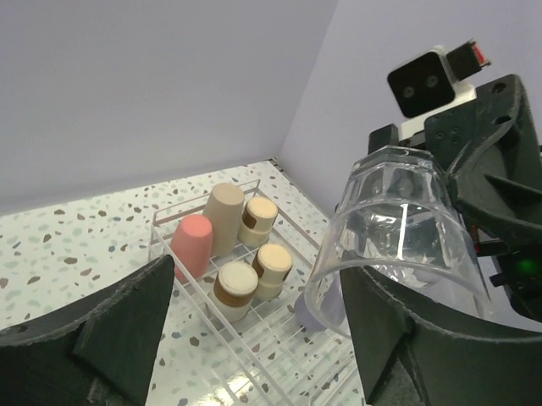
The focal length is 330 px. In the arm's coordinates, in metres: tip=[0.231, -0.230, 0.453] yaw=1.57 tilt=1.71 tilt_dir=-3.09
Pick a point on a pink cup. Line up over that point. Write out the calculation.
Pink cup: at (192, 245)
Spot straight below the gripper: below the image
Error right in the image ≈ -0.033 m
Error up in the image ≈ 0.275 m
Image right, in the arm's axes = (cos(yaw), sin(yaw)) = (cos(1.57), sin(1.57)) = (0.001, 1.000)
Image up, in the arm's axes = (-sin(yaw), cos(yaw)) = (-1.000, 0.001)
Move = error right × image right + error up × image up = -0.033 × (0.001, 1.000) + 0.275 × (-1.000, 0.001) = (-0.275, -0.033) m
Target = tip + move = (0.231, -0.230) + (-0.275, -0.033) = (-0.044, -0.263) m
Distance to move = √((-0.275)² + (-0.033)²) = 0.277 m
Lined up already (within 0.02 m)? 0.277 ≥ 0.02, so no
